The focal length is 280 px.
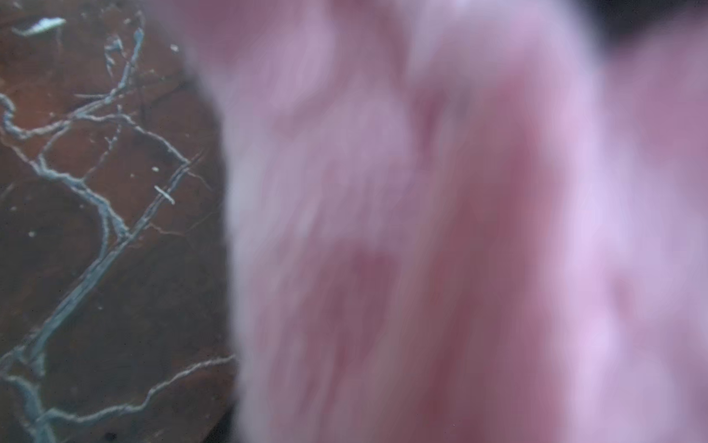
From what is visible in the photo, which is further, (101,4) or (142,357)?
(101,4)

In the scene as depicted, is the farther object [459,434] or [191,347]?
[191,347]

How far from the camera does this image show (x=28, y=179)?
0.099m

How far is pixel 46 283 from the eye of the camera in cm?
9.3

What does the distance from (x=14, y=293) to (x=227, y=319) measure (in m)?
0.069

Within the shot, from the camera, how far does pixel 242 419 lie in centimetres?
7.4

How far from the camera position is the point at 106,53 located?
113 millimetres

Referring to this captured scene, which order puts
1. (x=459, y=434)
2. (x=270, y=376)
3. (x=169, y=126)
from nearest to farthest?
1. (x=459, y=434)
2. (x=270, y=376)
3. (x=169, y=126)

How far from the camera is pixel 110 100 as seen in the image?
110mm

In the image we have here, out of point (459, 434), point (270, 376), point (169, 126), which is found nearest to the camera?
point (459, 434)

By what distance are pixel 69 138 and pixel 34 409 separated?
0.087m

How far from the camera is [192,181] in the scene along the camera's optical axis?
0.356ft

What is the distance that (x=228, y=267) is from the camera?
10.4cm

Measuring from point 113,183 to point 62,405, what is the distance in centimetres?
7.1

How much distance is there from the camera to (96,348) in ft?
0.302

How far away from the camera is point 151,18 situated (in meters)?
0.119

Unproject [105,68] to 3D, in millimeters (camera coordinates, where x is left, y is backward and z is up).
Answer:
(98, -112, 56)

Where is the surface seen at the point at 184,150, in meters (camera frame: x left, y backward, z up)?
(0.066, -0.110, 0.026)

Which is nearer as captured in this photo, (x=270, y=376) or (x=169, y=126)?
(x=270, y=376)

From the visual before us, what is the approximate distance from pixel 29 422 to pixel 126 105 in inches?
4.16

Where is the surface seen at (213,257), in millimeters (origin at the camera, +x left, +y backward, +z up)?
(52, -104, -13)

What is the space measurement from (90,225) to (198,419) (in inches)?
2.93

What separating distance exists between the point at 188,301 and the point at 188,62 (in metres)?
0.090
